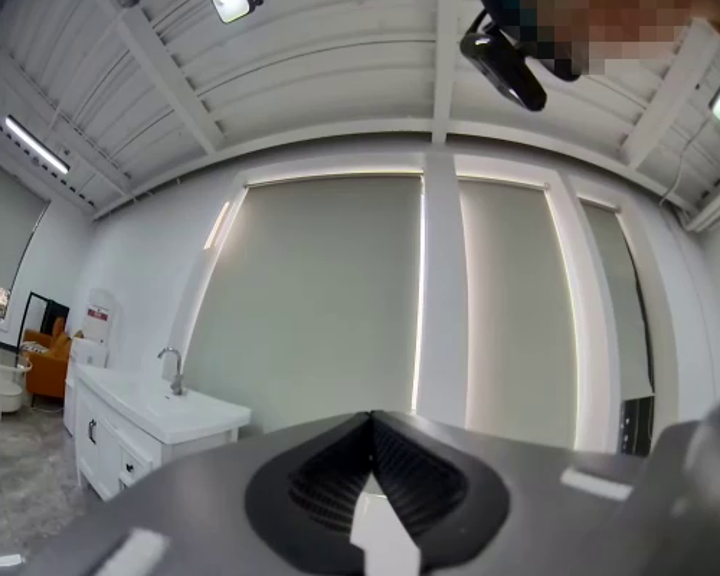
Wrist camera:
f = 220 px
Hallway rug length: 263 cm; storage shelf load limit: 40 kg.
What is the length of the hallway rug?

263 cm

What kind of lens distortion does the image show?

Strong fisheye-style curving

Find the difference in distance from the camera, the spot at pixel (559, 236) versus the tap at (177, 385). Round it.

0.24 metres

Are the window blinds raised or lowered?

The blinds are lowered over the windows.

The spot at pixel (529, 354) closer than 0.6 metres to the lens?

No

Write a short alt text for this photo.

Wide-angle view of a white room with covered windows, a sink cabinet and an orange chair in the background.

